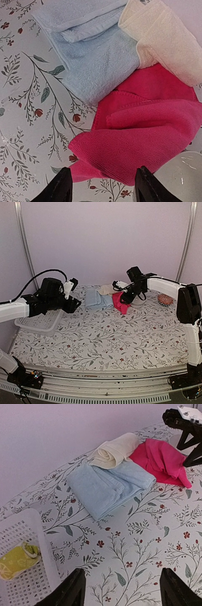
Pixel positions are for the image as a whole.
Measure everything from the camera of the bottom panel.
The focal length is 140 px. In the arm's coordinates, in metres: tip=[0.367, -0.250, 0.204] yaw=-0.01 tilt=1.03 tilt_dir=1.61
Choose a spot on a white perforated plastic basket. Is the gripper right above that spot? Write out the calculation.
White perforated plastic basket: at (8, 530)
Where the gripper would land: (130, 583)
Error right in the picture ≈ -0.269 m
Error up in the picture ≈ 0.078 m
Picture right, in the arm's axes = (cos(yaw), sin(yaw)) = (cos(-0.01), sin(-0.01)) = (1.000, -0.010)
Picture up, in the arm's axes = (-sin(yaw), cos(yaw)) = (0.010, 1.000)
Move = error right × picture right + error up × picture up = -0.269 × (1.000, -0.010) + 0.078 × (0.010, 1.000) = (-0.268, 0.081) m
Goal = tip + move = (0.367, -0.250) + (-0.268, 0.081) = (0.099, -0.169) m
Distance to move = √((-0.268)² + 0.081²) = 0.280 m
Lined up (within 0.02 m)? 0.280 ≥ 0.02, so no
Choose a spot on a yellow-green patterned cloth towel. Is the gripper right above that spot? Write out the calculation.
Yellow-green patterned cloth towel: at (15, 560)
Where the gripper would land: (130, 583)
Error right in the picture ≈ -0.244 m
Error up in the picture ≈ 0.018 m
Picture right, in the arm's axes = (cos(yaw), sin(yaw)) = (cos(-0.01), sin(-0.01)) = (1.000, -0.010)
Picture up, in the arm's axes = (-sin(yaw), cos(yaw)) = (0.010, 1.000)
Move = error right × picture right + error up × picture up = -0.244 × (1.000, -0.010) + 0.018 × (0.010, 1.000) = (-0.244, 0.020) m
Goal = tip + move = (0.367, -0.250) + (-0.244, 0.020) = (0.123, -0.230) m
Distance to move = √((-0.244)² + 0.020²) = 0.245 m
Lined up (within 0.02 m)? 0.245 ≥ 0.02, so no
